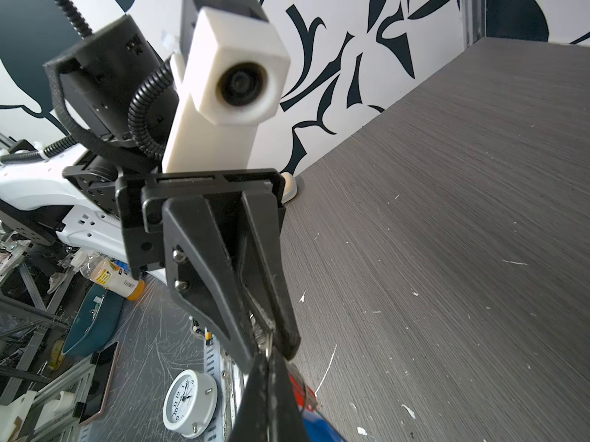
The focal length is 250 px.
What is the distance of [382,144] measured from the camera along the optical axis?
58.2 centimetres

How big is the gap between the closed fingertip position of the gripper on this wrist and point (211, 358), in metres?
0.438

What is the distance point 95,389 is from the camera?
55.4 centimetres

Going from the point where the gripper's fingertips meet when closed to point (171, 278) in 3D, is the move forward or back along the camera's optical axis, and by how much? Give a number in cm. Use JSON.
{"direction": "forward", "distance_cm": 4.2}

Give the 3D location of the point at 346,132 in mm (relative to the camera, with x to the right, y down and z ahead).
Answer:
(139, -237, 727)

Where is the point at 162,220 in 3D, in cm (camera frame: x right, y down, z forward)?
(-6.7, 0.0, 11.9)

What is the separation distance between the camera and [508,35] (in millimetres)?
609

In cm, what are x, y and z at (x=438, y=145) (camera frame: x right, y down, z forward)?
(26.6, -13.4, 50.3)

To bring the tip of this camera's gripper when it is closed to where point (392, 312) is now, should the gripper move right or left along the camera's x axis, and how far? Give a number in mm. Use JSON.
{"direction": "right", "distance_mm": 147}

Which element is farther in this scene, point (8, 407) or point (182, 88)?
point (8, 407)

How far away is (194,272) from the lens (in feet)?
0.440

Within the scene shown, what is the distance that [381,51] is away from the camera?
2.074 feet

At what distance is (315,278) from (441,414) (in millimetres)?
233

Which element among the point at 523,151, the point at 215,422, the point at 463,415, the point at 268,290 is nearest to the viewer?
the point at 268,290

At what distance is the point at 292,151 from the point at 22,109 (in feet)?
2.034

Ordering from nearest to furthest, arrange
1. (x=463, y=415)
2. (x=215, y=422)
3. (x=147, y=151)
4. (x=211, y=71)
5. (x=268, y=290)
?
(x=211, y=71)
(x=268, y=290)
(x=147, y=151)
(x=463, y=415)
(x=215, y=422)

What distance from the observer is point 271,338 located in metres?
0.101

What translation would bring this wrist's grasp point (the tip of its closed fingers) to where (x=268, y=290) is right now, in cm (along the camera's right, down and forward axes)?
(-0.1, -2.1, 2.2)

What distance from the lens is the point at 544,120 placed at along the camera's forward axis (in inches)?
17.08

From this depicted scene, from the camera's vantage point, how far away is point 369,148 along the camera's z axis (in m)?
0.596

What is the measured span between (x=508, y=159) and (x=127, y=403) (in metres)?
0.829

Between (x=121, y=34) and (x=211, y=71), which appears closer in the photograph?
(x=211, y=71)

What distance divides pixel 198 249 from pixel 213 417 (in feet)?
1.352

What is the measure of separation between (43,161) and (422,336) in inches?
20.74

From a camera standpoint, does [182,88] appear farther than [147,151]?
No

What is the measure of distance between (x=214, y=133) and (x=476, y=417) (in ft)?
1.170

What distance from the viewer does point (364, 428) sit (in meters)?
0.306
